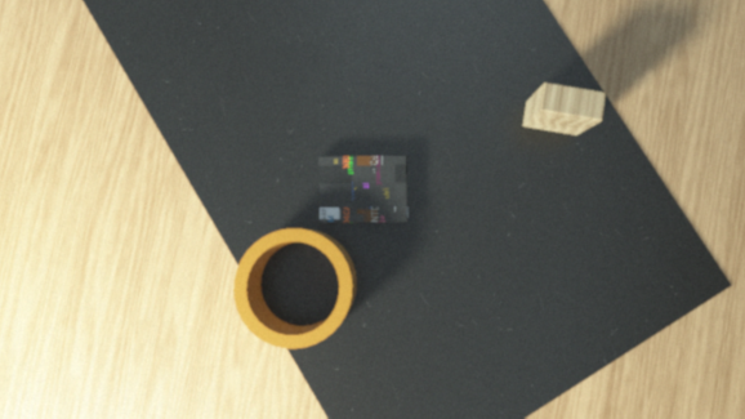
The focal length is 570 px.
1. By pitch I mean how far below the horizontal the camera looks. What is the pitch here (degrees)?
86
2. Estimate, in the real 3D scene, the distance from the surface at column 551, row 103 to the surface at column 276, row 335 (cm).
29.0
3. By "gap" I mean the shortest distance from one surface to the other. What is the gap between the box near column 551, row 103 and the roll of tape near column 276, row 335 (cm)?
19.7
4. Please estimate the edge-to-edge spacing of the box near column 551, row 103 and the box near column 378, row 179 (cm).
11.0
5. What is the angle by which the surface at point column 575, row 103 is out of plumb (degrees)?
90
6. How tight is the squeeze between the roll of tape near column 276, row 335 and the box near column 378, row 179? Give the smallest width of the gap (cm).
0.7
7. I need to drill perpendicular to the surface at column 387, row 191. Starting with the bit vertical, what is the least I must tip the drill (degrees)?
0
